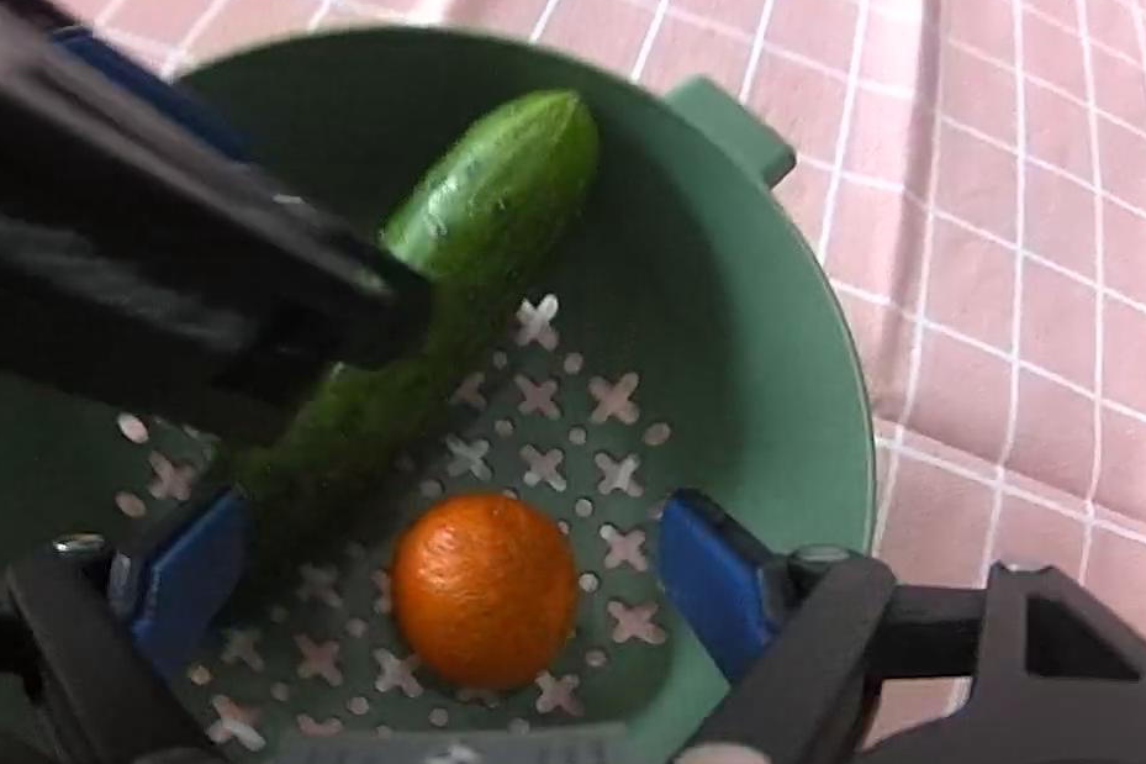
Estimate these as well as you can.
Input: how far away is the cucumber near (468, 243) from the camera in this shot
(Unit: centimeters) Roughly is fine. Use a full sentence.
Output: From the viewpoint of this photo, the cucumber near (468, 243) is 20 centimeters away.
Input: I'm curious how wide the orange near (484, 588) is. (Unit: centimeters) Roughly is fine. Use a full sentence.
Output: The orange near (484, 588) measures 4 centimeters across.
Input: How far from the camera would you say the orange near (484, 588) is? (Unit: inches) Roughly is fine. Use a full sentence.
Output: From the lens, the orange near (484, 588) is about 7 inches away.
